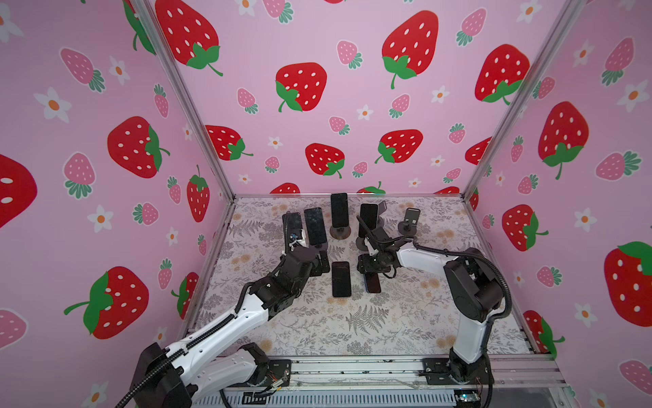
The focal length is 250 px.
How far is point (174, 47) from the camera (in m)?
0.78
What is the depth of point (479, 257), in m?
0.54
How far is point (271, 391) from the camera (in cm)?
71.5
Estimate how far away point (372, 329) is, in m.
0.84
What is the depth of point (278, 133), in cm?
101.0
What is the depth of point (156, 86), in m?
0.77
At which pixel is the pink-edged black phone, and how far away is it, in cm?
(341, 282), 93.6 cm
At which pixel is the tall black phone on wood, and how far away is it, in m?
(340, 213), 1.008 m
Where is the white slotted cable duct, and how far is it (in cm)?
(445, 399), 71.7 cm
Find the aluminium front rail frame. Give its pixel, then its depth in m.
(414, 372), 0.770 m
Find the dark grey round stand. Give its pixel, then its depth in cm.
(408, 226), 109.5 cm
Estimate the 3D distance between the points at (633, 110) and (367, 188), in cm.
85.4
